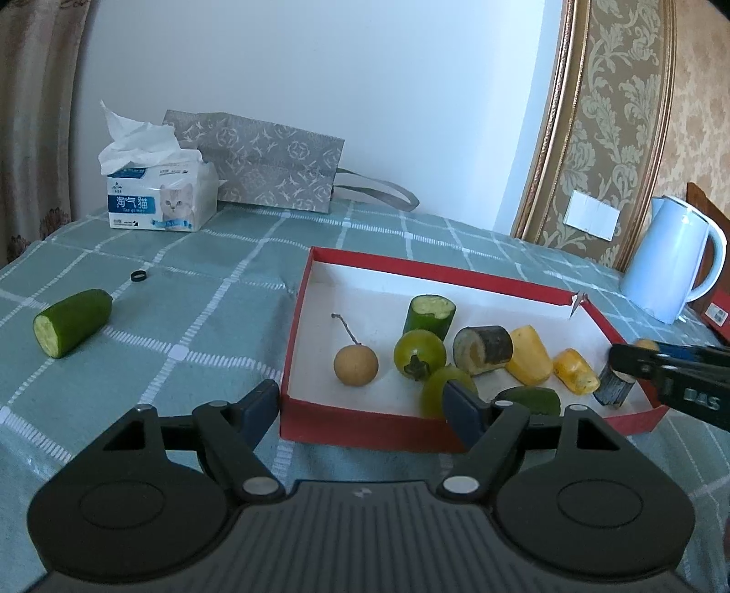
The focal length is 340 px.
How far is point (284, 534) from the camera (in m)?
0.047
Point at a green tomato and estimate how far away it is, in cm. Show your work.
Pixel: (419, 353)
Edge pixels: (398, 369), (439, 338)
Apparent size = √((439 - 398)² + (369 - 338)²) = 51 px
Physical size ≈ 3.3 cm
Depth = focal length × physical size / apparent size = 340 × 3.3 / 51 = 22.0 cm
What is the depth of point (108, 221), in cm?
36.4
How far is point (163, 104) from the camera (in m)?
0.656
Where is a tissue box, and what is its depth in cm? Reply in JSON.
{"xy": [176, 196], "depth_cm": 34.4}
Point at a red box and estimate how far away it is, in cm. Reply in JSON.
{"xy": [371, 291], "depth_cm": 32.4}
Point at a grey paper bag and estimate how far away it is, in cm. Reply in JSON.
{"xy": [267, 163], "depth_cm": 46.6}
